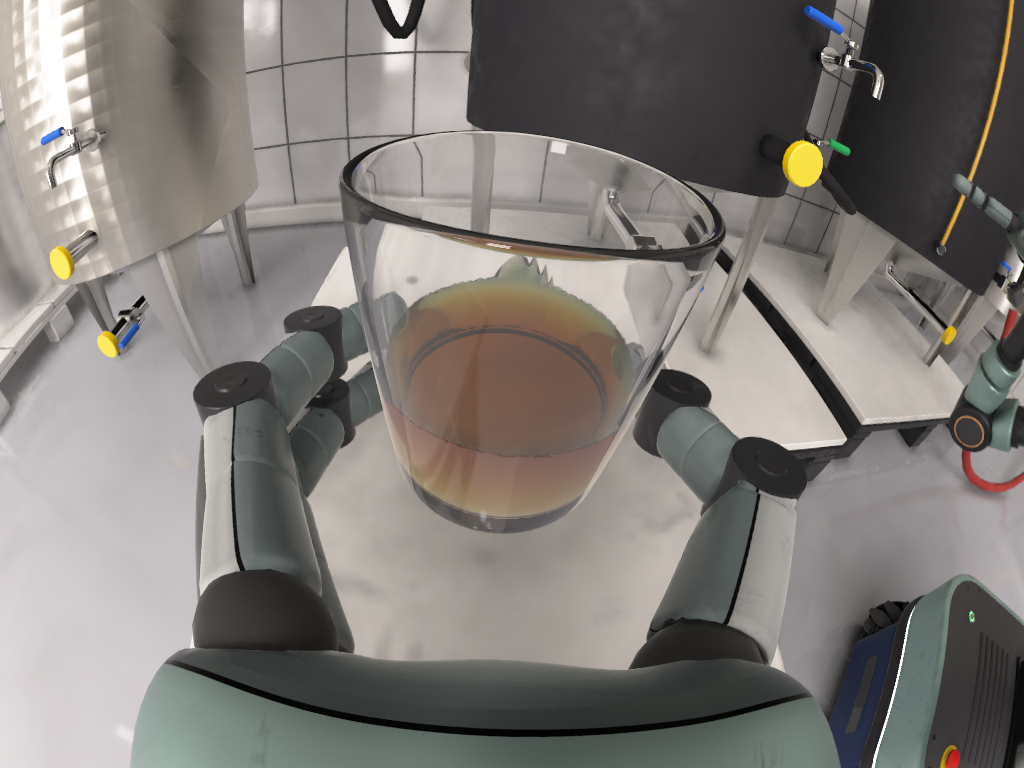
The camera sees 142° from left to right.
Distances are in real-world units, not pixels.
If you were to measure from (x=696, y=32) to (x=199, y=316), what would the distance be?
97.3 centimetres

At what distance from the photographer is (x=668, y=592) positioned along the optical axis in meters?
0.06

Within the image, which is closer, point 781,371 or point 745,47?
point 745,47

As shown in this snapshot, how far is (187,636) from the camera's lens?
421 mm

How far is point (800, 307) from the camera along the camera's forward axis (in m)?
1.03

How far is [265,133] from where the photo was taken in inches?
45.94

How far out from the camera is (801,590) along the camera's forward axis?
0.57m

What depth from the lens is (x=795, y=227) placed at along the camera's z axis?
1571 millimetres

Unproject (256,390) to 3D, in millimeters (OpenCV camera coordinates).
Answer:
(-48, 1, 68)

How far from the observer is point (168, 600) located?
451 millimetres

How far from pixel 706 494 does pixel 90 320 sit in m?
1.80

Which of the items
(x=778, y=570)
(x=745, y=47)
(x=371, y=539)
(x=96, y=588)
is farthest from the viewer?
(x=96, y=588)

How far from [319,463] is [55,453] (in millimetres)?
1196

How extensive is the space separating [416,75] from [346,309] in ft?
4.83

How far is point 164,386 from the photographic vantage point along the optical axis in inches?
30.47

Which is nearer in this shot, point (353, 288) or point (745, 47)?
point (353, 288)

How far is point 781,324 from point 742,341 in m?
0.30

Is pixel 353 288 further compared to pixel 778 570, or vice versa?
pixel 353 288

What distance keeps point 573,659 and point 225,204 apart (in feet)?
2.98

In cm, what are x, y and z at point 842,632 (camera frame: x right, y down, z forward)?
(61.8, 46.5, 49.9)

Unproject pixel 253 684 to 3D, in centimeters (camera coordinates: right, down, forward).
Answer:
(-2.3, 2.7, 2.5)

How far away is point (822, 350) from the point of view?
87.8 centimetres

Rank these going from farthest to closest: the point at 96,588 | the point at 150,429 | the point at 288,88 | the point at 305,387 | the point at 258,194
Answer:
the point at 258,194 > the point at 288,88 > the point at 150,429 > the point at 96,588 > the point at 305,387
